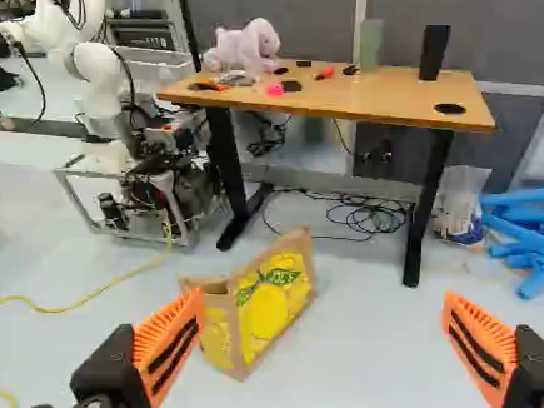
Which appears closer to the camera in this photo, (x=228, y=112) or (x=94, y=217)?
(x=228, y=112)

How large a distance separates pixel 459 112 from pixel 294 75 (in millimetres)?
641

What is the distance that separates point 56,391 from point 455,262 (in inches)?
62.26

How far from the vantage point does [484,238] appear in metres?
1.31

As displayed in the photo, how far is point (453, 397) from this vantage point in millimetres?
800

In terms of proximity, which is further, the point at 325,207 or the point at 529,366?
the point at 325,207

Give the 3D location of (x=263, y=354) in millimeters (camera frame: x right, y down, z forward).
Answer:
(-32, 527, 1016)

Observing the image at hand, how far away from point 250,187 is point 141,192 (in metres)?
0.66

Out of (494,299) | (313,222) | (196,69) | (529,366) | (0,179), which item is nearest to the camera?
(529,366)

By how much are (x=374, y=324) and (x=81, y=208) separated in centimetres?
133.1

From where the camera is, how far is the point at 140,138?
132.5 cm

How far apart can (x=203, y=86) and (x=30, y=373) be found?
1.13 m

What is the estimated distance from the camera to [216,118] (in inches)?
52.41

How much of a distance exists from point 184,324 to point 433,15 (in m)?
1.48

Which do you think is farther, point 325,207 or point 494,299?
point 325,207

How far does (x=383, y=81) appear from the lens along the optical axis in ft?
3.62

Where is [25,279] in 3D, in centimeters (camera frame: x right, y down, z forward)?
(-107.2, 34.1, 146.3)

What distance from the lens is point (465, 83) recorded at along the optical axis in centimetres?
104.8

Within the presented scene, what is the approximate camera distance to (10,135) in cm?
292.5

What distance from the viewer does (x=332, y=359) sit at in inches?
37.94

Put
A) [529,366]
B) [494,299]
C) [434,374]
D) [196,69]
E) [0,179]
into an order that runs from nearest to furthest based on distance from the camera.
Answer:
[529,366], [434,374], [494,299], [196,69], [0,179]

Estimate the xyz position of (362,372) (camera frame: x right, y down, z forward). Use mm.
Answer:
(296, 562, 915)

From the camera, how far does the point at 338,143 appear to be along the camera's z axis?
164.7 centimetres
